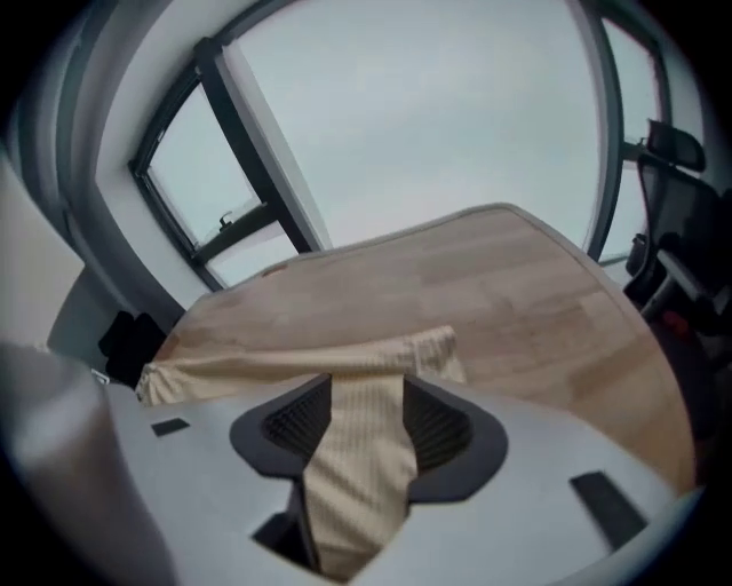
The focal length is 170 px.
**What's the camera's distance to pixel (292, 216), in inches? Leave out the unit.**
26.2

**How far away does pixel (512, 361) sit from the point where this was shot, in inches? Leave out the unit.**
5.0

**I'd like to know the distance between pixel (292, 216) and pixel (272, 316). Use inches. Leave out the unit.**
20.2

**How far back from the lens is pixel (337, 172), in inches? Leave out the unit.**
24.5

